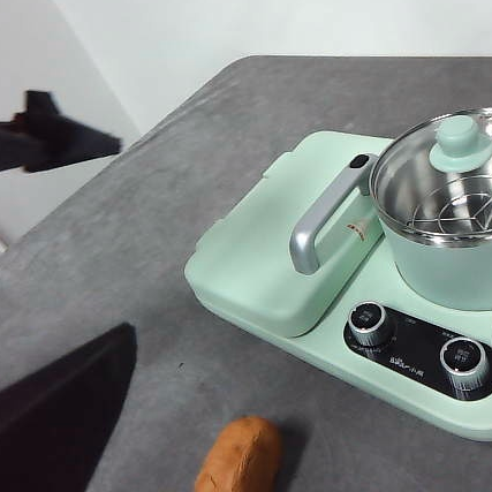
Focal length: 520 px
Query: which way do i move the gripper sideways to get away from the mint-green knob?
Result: Left
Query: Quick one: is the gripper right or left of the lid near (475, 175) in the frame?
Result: Left
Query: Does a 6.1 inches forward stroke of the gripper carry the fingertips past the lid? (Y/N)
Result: N
